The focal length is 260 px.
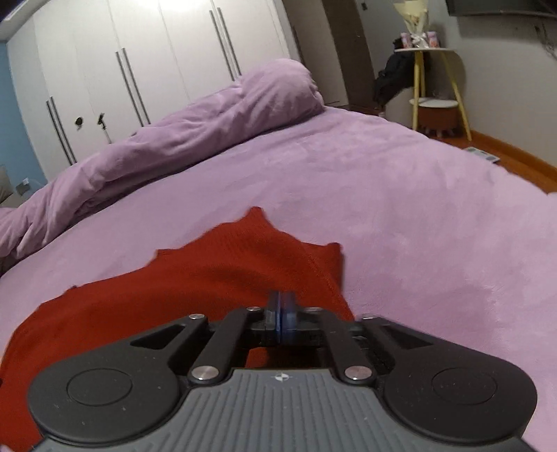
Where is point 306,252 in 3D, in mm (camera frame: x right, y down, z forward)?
(16, 12, 174)

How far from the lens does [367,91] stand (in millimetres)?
2683

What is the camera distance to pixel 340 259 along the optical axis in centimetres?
19.8

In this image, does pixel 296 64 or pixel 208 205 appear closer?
pixel 208 205

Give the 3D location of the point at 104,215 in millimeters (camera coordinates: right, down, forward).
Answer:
(-476, -55, 575)

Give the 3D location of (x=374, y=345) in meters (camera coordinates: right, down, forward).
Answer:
(0.029, 0.035, 0.073)

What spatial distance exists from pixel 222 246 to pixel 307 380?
0.18 m

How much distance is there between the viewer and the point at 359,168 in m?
0.32

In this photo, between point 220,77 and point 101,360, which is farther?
point 220,77

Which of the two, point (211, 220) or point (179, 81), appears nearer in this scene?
point (211, 220)

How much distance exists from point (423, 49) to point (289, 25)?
1010 millimetres

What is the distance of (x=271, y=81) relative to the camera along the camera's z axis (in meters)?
0.63

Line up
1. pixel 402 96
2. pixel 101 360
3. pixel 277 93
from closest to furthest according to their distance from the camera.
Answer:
1. pixel 101 360
2. pixel 277 93
3. pixel 402 96

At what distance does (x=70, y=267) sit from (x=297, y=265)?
1.559 ft

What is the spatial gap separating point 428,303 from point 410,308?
0.01 m

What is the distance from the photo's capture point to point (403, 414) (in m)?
0.04

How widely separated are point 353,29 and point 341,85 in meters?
0.98

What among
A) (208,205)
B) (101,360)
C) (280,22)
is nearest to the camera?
(101,360)

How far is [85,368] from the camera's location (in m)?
0.05

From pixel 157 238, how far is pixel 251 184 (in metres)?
0.16

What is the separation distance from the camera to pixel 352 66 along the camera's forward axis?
271.1 centimetres

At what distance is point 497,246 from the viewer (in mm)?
153

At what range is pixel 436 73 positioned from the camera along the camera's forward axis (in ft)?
4.72
